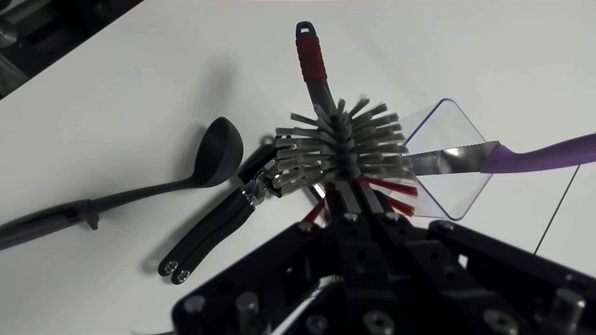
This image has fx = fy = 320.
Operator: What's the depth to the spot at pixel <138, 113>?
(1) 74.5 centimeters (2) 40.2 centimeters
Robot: (2) 40.2 centimeters
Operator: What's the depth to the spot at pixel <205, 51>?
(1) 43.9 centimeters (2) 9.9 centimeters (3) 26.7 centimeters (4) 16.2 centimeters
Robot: (1) 43.9 centimeters
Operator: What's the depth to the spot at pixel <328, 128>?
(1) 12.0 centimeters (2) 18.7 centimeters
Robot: (2) 18.7 centimeters
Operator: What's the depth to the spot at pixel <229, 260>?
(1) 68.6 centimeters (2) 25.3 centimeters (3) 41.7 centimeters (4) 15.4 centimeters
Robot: (3) 41.7 centimeters
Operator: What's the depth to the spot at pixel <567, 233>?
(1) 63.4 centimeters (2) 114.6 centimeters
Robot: (1) 63.4 centimeters
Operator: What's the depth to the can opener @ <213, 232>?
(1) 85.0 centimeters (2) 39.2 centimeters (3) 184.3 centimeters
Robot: (2) 39.2 centimeters
